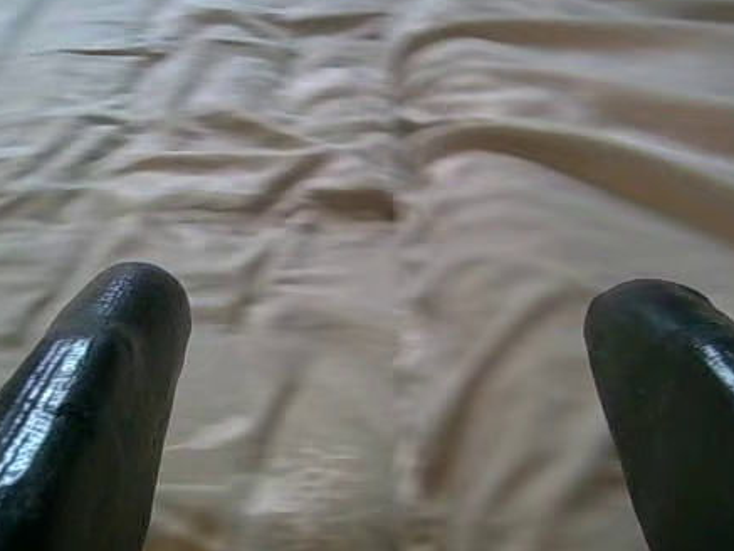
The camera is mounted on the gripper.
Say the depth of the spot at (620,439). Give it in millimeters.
97
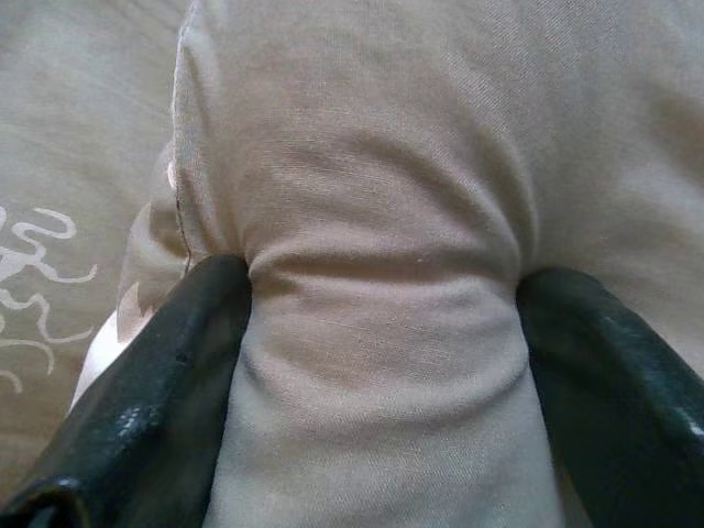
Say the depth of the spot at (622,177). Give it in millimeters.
90
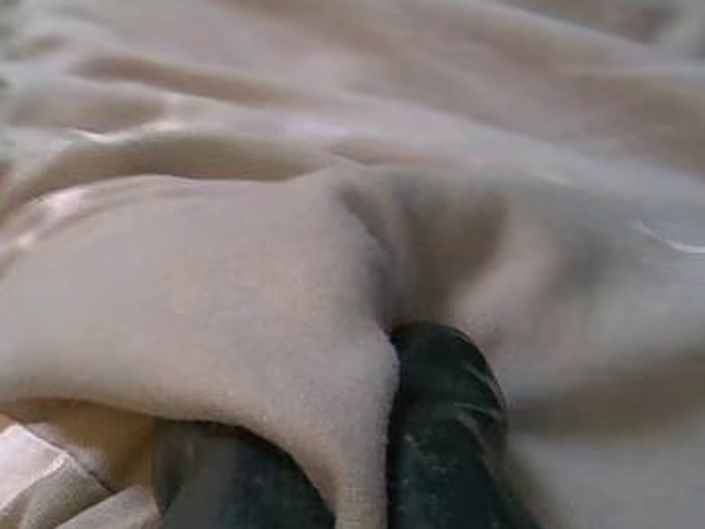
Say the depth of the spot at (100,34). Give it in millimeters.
276
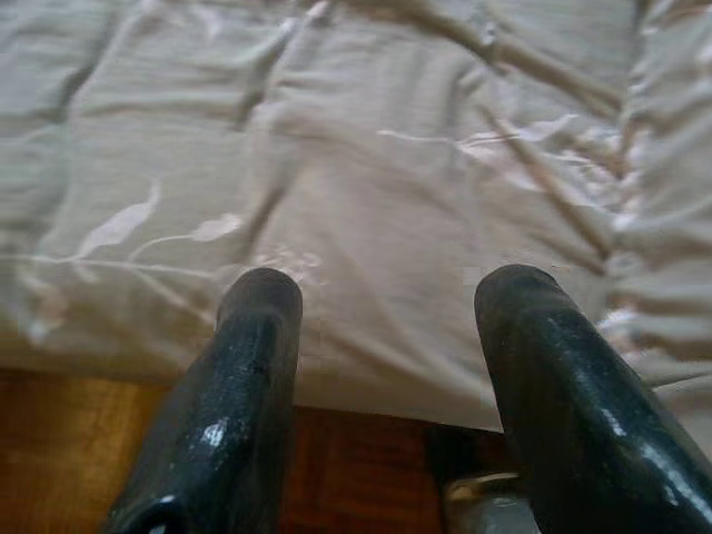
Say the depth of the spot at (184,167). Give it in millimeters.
311
